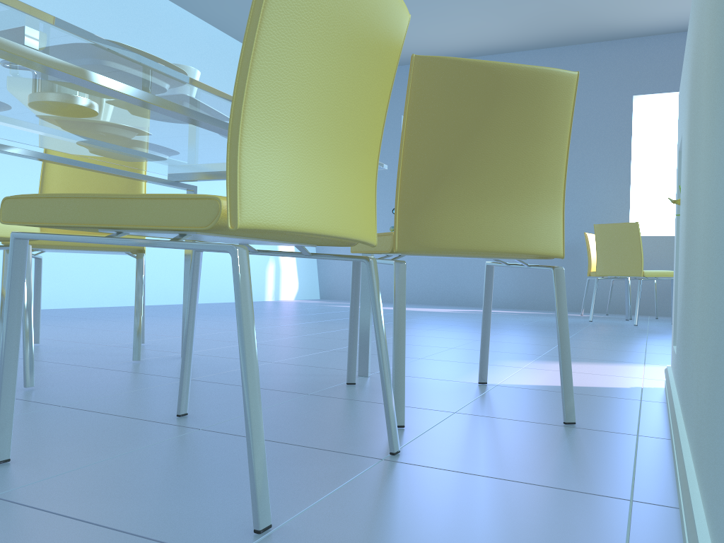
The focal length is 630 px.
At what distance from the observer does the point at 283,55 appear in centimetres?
74

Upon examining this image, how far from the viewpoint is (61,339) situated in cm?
242

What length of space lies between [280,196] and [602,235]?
410 cm

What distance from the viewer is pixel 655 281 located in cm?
510

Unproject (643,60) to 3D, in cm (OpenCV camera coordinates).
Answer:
(252, -189, 563)

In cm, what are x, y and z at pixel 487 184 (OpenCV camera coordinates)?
(25, -17, 123)

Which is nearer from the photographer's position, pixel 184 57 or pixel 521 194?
pixel 521 194

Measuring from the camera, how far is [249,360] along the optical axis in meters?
0.70

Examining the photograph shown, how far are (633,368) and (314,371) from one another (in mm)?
1088

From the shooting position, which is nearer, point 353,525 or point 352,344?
point 353,525

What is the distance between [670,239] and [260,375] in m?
4.86

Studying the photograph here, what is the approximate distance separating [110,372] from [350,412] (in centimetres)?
77

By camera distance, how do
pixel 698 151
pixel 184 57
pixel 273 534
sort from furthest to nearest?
pixel 184 57 → pixel 698 151 → pixel 273 534

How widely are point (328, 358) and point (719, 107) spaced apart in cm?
166

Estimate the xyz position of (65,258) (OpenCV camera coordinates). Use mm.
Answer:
(-1959, -86, 4141)

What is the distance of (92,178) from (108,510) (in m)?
1.75

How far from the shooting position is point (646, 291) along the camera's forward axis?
18.3ft

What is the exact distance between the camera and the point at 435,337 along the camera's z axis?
2946 millimetres

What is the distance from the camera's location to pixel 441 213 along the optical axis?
1.22 metres

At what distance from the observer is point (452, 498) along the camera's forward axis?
81 centimetres

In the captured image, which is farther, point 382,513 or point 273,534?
point 382,513

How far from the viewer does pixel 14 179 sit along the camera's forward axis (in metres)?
3.82

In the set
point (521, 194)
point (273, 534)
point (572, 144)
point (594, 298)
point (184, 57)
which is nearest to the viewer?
point (273, 534)
